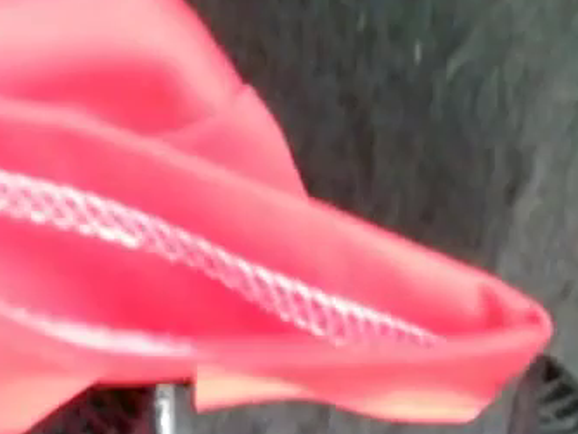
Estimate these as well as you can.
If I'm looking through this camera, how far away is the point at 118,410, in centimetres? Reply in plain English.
Roughly 11.3 cm from the viewpoint.
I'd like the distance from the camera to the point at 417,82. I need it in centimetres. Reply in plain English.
Its depth is about 13.8 cm.
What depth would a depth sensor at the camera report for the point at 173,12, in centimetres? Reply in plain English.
Looks like 12.5 cm.
